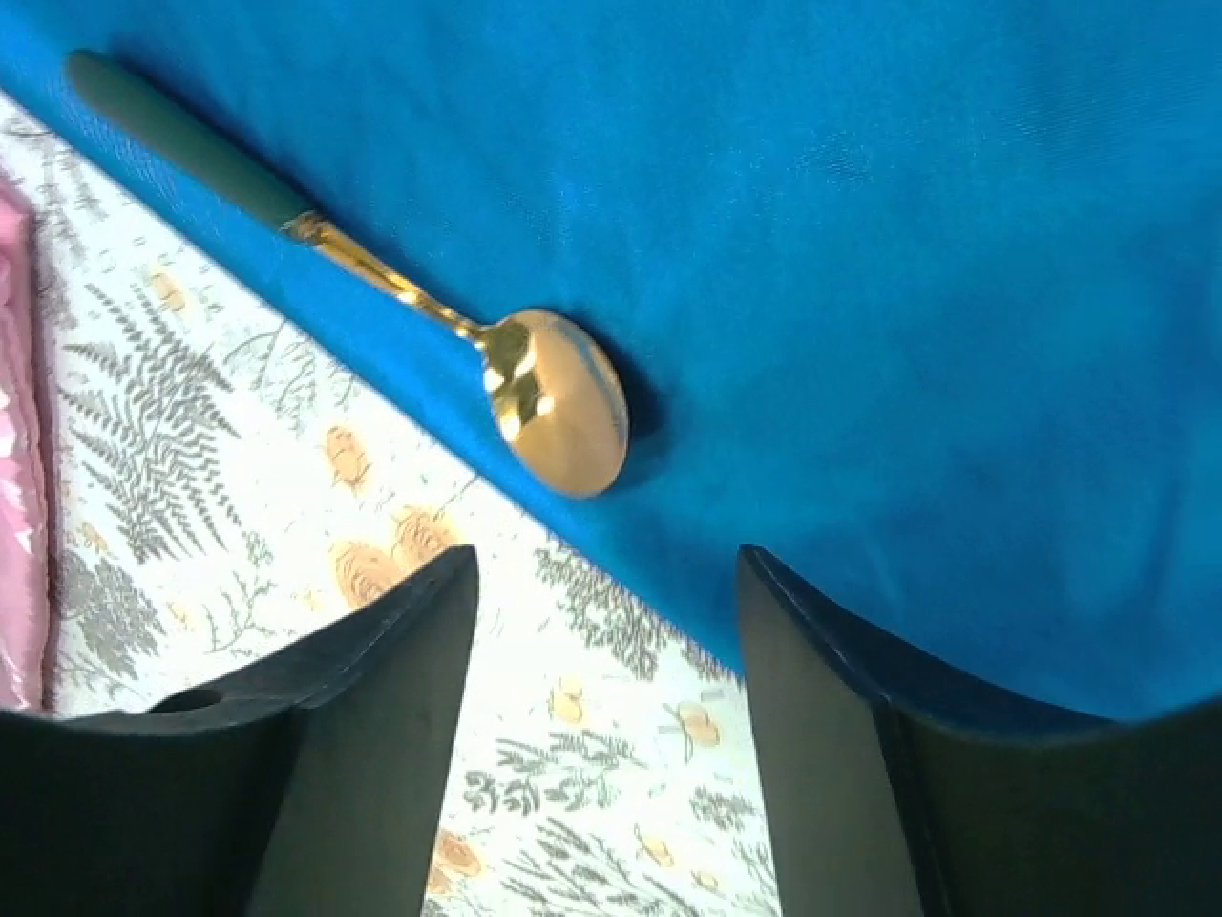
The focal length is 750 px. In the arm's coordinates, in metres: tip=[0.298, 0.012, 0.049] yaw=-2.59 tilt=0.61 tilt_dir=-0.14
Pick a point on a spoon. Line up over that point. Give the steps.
Spoon: at (554, 386)
Where the gripper would land: (673, 489)
Error right in the picture ≈ -0.024 m
Error up in the picture ≈ 0.025 m
Picture right, in the arm's axes = (cos(yaw), sin(yaw)) = (cos(-2.59), sin(-2.59)) = (-0.852, -0.524)
Picture up, in the arm's axes = (-sin(yaw), cos(yaw)) = (0.524, -0.852)
Move = error right × picture right + error up × picture up = -0.024 × (-0.852, -0.524) + 0.025 × (0.524, -0.852) = (0.034, -0.009) m
Goal = tip + move = (0.298, 0.012) + (0.034, -0.009) = (0.332, 0.003) m
Distance to move = √(0.034² + (-0.009)²) = 0.035 m
Already lined up (within 0.02 m)? 0.035 ≥ 0.02, so no
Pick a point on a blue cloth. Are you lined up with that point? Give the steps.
Blue cloth: at (888, 249)
Where the gripper would land: (673, 489)
Error right in the picture ≈ 0.039 m
Error up in the picture ≈ 0.059 m
Picture right, in the arm's axes = (cos(yaw), sin(yaw)) = (cos(-2.59), sin(-2.59)) = (-0.852, -0.524)
Picture up, in the arm's axes = (-sin(yaw), cos(yaw)) = (0.524, -0.852)
Move = error right × picture right + error up × picture up = 0.039 × (-0.852, -0.524) + 0.059 × (0.524, -0.852) = (-0.002, -0.071) m
Goal = tip + move = (0.298, 0.012) + (-0.002, -0.071) = (0.296, -0.059) m
Distance to move = √((-0.002)² + (-0.071)²) = 0.071 m
Lined up (within 0.02 m)? 0.071 ≥ 0.02, so no
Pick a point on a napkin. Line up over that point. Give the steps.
Napkin: at (23, 486)
Where the gripper would land: (673, 489)
Error right in the picture ≈ -0.312 m
Error up in the picture ≈ -0.078 m
Picture right, in the arm's axes = (cos(yaw), sin(yaw)) = (cos(-2.59), sin(-2.59)) = (-0.852, -0.524)
Picture up, in the arm's axes = (-sin(yaw), cos(yaw)) = (0.524, -0.852)
Move = error right × picture right + error up × picture up = -0.312 × (-0.852, -0.524) + (-0.078) × (0.524, -0.852) = (0.225, 0.230) m
Goal = tip + move = (0.298, 0.012) + (0.225, 0.230) = (0.523, 0.242) m
Distance to move = √(0.225² + 0.230²) = 0.322 m
Already lined up (within 0.02 m)? 0.322 ≥ 0.02, so no
